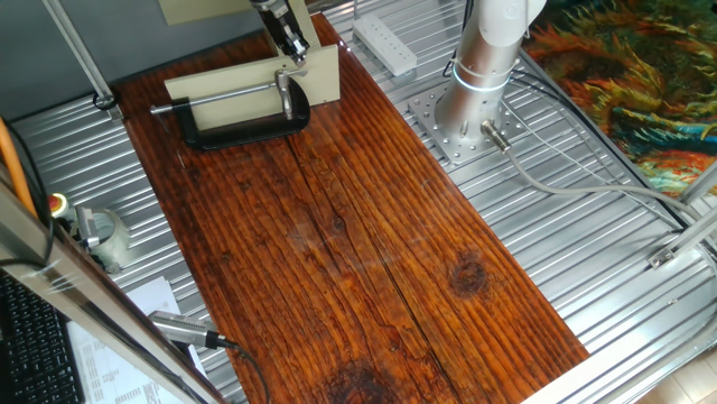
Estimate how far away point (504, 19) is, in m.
0.937
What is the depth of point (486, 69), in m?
1.053
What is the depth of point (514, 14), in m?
0.928
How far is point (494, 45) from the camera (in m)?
0.998
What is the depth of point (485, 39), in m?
0.993
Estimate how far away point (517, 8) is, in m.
0.917
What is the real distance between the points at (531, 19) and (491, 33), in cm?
7.4
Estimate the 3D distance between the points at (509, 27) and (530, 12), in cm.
4.4
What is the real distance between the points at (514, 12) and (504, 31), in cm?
4.6
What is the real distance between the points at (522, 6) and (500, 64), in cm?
14.7
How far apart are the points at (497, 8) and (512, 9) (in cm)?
2.7
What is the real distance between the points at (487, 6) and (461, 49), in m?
0.161
